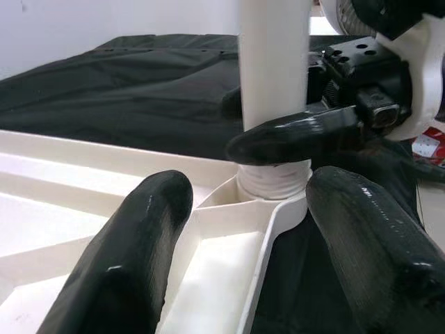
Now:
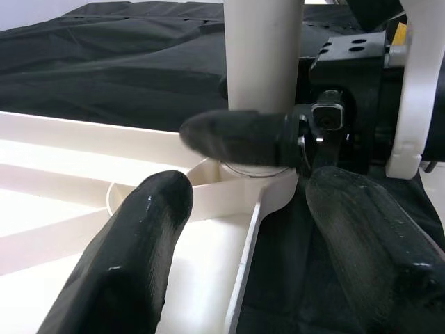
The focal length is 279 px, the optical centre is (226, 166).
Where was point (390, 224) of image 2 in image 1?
on the gripper
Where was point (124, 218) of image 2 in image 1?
on the gripper
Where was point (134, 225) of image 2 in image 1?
on the gripper
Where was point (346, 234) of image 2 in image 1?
on the gripper
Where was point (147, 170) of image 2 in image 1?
hidden
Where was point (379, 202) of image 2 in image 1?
on the gripper
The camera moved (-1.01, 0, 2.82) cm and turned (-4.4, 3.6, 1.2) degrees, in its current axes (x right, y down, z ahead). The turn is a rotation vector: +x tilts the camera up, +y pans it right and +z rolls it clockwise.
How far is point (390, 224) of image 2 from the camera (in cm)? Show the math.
Match in image 1: it moves with the camera, so can't triangulate
Depth ≈ 6.1 cm
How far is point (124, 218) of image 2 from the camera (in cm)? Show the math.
Match in image 1: it moves with the camera, so can't triangulate
Depth ≈ 6.5 cm
